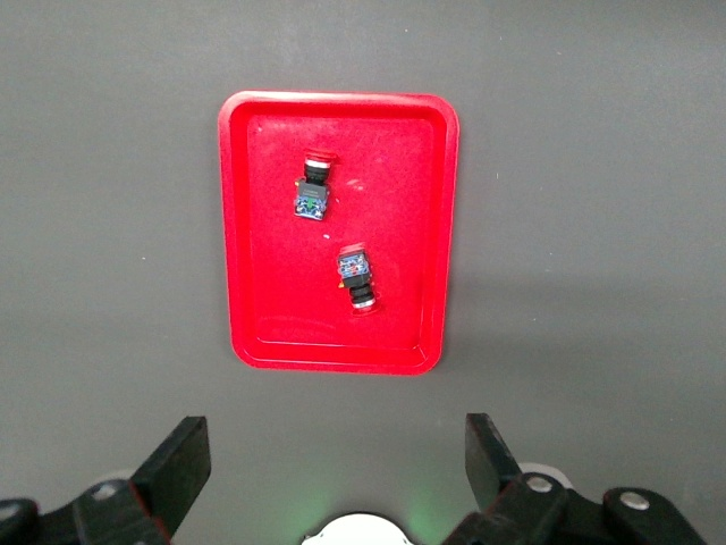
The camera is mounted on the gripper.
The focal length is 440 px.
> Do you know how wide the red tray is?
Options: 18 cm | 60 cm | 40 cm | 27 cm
27 cm
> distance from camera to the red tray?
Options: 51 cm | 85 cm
51 cm
